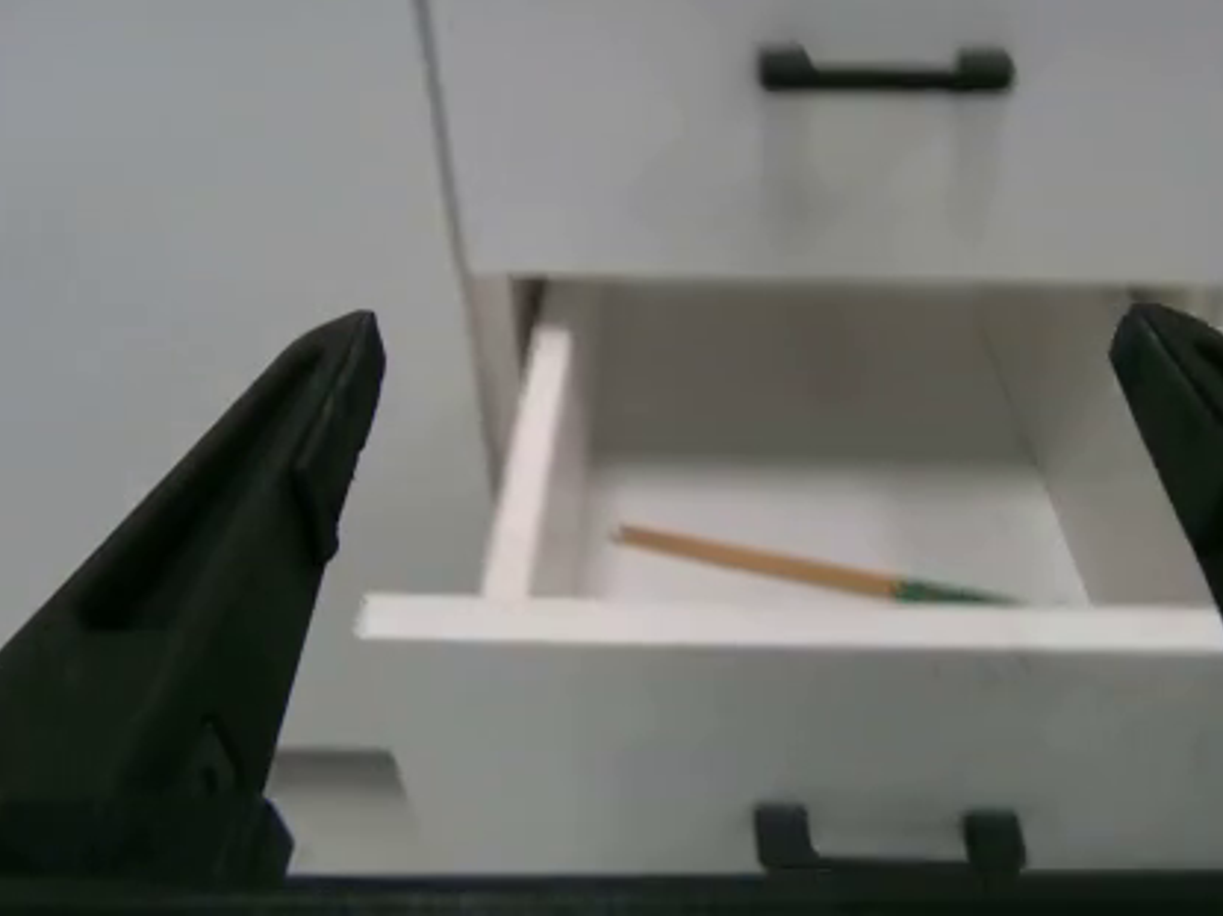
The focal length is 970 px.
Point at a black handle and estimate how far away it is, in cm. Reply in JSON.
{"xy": [979, 75], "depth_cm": 38.5}
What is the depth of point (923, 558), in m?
0.563
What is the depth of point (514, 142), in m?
0.419
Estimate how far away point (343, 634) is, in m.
0.624
